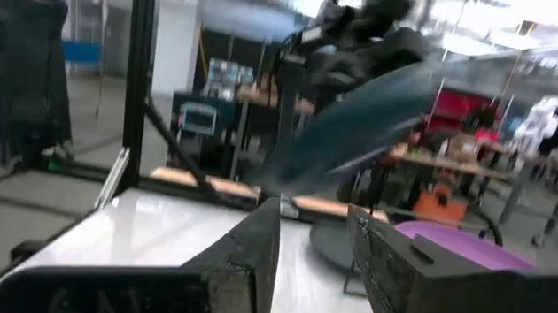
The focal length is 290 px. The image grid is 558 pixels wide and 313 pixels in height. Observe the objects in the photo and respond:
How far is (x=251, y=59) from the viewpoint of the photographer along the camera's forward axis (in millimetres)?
3669

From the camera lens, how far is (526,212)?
289.0 centimetres

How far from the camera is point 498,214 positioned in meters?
3.059

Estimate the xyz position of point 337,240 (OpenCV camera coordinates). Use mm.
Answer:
(135, 195, 665)

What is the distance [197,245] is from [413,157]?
267.7cm

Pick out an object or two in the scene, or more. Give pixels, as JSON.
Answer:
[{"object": "tilted plate", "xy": [360, 123]}]

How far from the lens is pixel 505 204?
295.1 centimetres

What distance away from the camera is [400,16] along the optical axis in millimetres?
374

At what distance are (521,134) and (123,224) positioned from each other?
3520 mm

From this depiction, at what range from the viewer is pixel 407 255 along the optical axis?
0.064m

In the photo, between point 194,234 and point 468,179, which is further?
point 468,179

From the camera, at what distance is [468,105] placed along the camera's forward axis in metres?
3.634

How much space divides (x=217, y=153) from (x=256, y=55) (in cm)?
149.1

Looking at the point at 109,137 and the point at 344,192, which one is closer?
the point at 344,192

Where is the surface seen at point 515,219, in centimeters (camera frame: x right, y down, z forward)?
(264.9, 70.8, 314.2)

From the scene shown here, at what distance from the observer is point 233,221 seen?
665mm

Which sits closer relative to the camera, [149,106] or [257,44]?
[149,106]

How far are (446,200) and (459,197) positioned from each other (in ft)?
0.557
